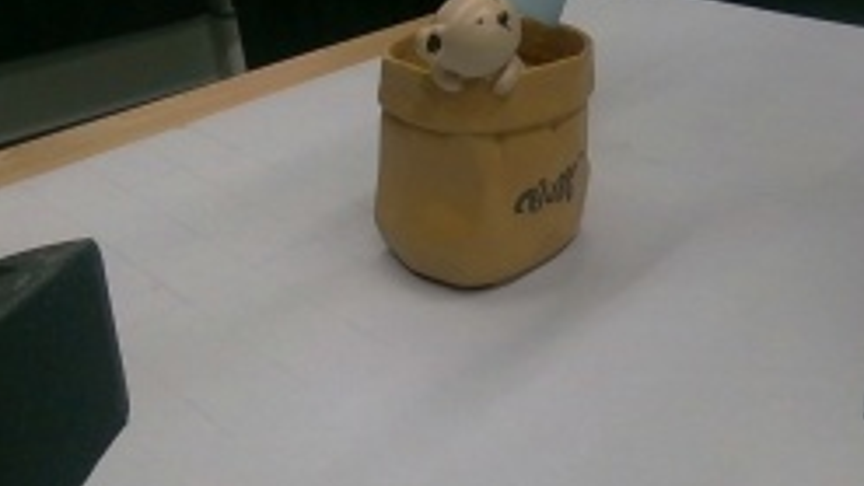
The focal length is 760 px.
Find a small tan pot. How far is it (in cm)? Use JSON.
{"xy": [487, 169], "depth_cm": 25.4}
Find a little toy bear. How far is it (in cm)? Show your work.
Location: (470, 40)
Edges: (445, 90), (506, 0)
Size in the image = sqrt((506 - 445)^2 + (90 - 0)^2) = 109 px
Real size ≈ 3.2 cm
Distance = focal length * real size / size in the image = 760 * 3.2 / 109 = 22.3 cm
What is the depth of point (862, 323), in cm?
26.0
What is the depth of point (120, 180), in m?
0.369
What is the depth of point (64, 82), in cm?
159.0
